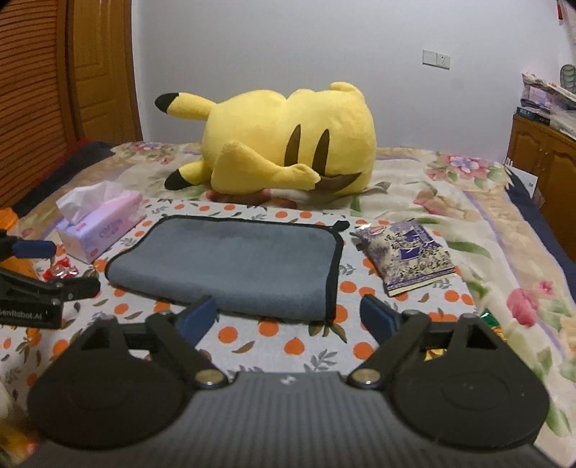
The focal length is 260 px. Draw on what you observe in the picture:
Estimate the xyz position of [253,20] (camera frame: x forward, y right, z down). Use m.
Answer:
(1.176, -0.210, -1.265)

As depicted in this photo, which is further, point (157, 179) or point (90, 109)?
point (90, 109)

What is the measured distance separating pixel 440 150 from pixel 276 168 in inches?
54.12

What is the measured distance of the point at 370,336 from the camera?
9.82 inches

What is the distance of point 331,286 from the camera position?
27.7cm

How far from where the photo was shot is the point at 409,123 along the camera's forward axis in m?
1.349

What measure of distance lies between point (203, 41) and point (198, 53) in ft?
0.279

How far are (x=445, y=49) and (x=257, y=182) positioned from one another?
145.9cm

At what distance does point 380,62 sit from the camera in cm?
119.7

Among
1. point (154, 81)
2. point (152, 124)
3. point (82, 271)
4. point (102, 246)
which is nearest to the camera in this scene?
point (82, 271)

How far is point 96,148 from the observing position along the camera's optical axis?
2.395 feet

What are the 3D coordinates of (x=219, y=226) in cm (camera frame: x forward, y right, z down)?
(41.3, -11.0, -1.5)

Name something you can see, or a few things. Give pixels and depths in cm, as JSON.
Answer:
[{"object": "purple snack bag", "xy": [407, 256], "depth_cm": 31.9}]

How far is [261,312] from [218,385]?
22.3 centimetres

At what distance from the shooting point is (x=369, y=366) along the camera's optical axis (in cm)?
6.0

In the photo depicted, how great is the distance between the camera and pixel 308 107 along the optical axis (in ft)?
1.614

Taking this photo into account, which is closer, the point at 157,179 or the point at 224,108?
the point at 224,108

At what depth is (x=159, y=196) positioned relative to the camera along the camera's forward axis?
58.4cm
